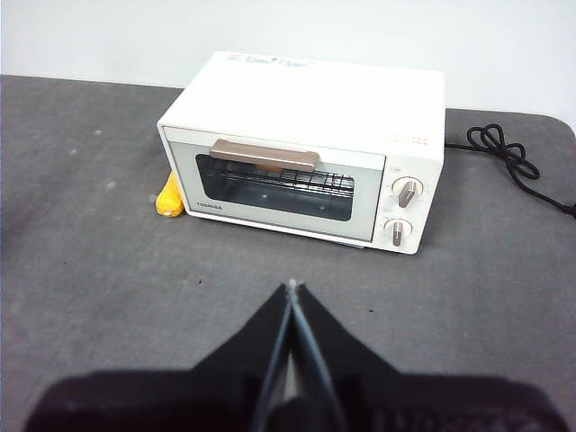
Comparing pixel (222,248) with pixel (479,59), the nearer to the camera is pixel (222,248).
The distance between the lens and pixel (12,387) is 488 mm.
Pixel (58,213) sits 688 mm from the camera.
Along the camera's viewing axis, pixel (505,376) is 490 mm out.
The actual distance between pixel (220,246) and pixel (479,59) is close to 613 mm.
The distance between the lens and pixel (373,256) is 619 mm.
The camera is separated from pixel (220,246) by 635 mm.
